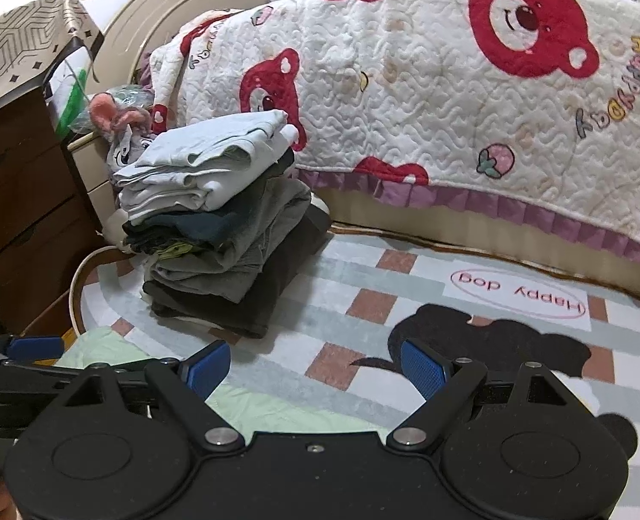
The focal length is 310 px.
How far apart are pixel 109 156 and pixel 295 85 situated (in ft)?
1.88

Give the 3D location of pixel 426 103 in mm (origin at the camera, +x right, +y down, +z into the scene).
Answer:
(190, -282, 504)

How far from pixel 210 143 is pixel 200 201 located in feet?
0.26

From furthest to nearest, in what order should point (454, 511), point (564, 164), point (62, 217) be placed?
point (62, 217) → point (564, 164) → point (454, 511)

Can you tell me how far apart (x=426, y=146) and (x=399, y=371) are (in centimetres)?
39.8

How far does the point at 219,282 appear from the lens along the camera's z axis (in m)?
0.46

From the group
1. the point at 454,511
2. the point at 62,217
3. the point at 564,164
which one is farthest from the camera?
the point at 62,217

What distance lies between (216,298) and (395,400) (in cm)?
30.7

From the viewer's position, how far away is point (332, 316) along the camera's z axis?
0.52 metres

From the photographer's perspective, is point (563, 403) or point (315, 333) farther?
point (315, 333)

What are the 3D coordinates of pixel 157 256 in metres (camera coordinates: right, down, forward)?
(-0.279, -0.009, 0.502)

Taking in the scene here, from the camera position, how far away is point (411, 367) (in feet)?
0.39

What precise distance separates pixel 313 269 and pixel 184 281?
256 millimetres

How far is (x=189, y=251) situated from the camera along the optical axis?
468mm

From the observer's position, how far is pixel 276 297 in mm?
496

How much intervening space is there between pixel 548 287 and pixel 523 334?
5.65 inches

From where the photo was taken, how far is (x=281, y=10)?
0.56 metres

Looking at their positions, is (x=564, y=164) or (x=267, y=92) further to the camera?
(x=267, y=92)

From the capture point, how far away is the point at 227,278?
464 millimetres

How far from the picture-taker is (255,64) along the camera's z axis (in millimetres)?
644

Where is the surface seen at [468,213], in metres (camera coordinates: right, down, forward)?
(0.292, -0.095, 0.581)

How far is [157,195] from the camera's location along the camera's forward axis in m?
0.40

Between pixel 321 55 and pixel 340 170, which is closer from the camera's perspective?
pixel 321 55
